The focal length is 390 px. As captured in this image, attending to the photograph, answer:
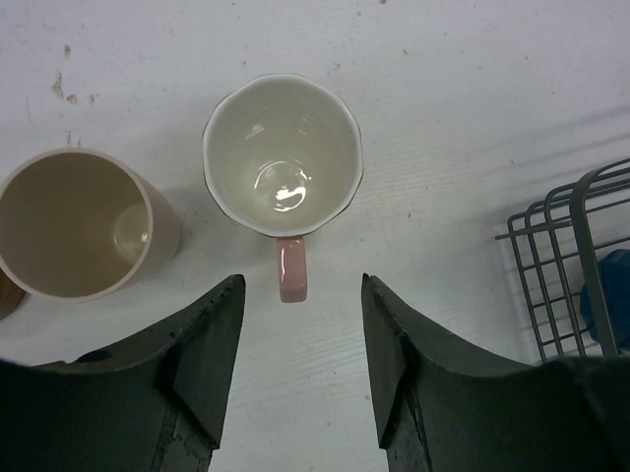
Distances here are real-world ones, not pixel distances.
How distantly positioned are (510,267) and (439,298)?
0.067 meters

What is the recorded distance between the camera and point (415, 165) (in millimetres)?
314

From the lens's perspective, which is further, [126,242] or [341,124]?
[126,242]

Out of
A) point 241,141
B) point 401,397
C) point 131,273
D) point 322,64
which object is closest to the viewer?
point 401,397

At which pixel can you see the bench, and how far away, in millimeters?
(473,79), 322 millimeters

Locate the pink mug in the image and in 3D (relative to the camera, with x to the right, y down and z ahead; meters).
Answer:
(283, 157), at (-0.029, -0.062, 0.293)

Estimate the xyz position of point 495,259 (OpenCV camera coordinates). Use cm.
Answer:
(14.5, 1.7, 31.8)

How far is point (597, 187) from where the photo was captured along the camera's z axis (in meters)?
0.328

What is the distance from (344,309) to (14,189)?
0.222 m

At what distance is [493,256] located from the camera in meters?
0.318

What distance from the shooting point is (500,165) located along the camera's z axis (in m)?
0.321

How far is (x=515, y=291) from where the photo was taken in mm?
319

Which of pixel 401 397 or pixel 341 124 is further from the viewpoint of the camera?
pixel 341 124

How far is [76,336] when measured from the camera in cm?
28.5

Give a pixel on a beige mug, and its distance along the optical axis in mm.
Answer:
(74, 221), 245 mm

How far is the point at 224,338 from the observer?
0.383 feet

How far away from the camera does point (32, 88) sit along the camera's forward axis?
289 mm

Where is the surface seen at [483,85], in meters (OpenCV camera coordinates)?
(0.138, -0.131, 0.322)

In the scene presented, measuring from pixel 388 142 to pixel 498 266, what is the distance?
0.138m

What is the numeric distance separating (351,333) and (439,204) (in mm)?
127
